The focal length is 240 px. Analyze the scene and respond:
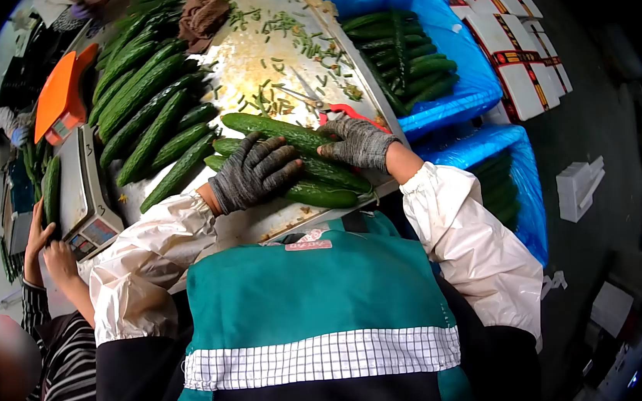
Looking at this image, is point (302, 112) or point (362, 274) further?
point (302, 112)

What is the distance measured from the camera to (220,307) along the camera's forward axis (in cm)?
15.9

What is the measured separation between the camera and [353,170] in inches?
15.85

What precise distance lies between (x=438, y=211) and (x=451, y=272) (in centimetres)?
8.7

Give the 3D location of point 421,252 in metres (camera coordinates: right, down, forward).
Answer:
(0.115, 0.059, 0.250)

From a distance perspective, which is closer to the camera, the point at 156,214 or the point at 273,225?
the point at 156,214

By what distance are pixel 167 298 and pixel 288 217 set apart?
0.825 feet

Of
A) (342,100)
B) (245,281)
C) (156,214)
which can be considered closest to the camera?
(245,281)

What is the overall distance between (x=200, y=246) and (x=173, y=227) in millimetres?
47

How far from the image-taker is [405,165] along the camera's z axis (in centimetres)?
27.2

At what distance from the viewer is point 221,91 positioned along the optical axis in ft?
1.329

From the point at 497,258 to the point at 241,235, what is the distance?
1.393 ft

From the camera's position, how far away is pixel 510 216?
21.94 inches

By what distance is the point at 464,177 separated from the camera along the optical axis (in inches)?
9.65

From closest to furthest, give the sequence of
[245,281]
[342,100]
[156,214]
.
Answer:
[245,281] < [156,214] < [342,100]

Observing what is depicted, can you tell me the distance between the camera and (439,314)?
168mm

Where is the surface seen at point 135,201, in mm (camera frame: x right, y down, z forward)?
(-437, -5, 435)

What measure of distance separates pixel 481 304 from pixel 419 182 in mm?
155

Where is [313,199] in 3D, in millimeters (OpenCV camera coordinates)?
(-11, -1, 378)

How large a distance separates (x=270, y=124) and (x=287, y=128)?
3.0 cm

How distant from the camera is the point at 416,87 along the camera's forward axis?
57.0 cm

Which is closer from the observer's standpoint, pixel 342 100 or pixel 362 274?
pixel 362 274

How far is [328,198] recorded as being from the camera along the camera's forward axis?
37.7cm
